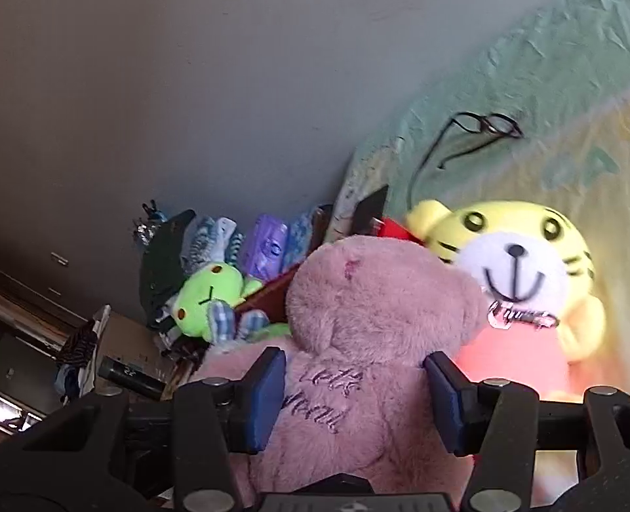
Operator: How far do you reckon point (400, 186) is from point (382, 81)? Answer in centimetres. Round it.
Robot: 20 cm
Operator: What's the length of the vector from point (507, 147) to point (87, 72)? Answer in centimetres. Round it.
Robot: 82 cm
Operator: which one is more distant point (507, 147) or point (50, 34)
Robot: point (50, 34)
